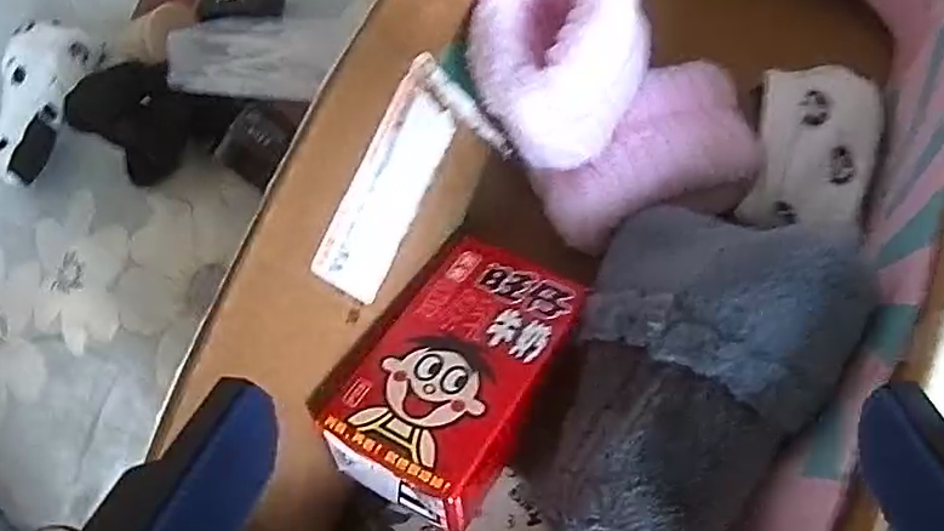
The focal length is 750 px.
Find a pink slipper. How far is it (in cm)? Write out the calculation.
Position in the image: (558, 33)
Edge pixels: (468, 55), (647, 55)
Size in pixels = 647 - 468 = 179 px
Actual size ≈ 5.6 cm
Distance = focal length · actual size / size in pixels = 750 · 5.6 / 179 = 23.5 cm
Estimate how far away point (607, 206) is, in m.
0.24
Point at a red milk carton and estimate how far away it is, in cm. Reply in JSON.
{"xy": [423, 422], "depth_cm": 19.6}
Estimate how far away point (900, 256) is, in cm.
18.8
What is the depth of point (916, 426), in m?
0.09
